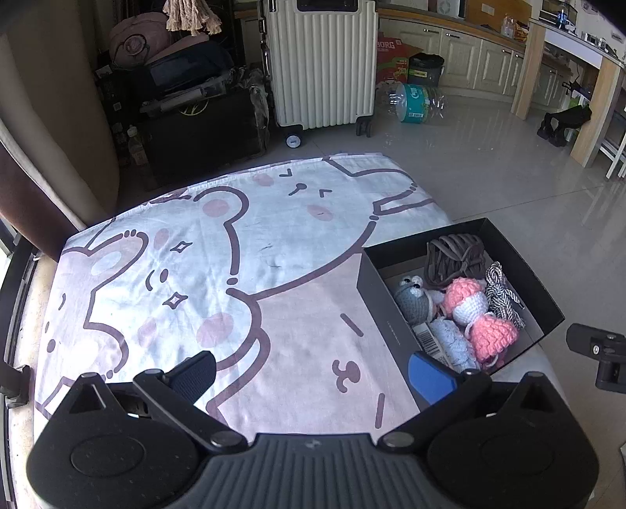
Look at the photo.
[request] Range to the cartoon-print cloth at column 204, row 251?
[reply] 40.4 cm
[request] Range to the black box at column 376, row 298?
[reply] 30.2 cm
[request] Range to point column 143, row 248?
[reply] 41.5 cm
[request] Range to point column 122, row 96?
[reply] 72.4 cm
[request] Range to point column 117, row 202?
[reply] 74.6 cm
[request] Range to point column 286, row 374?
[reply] 29.5 cm
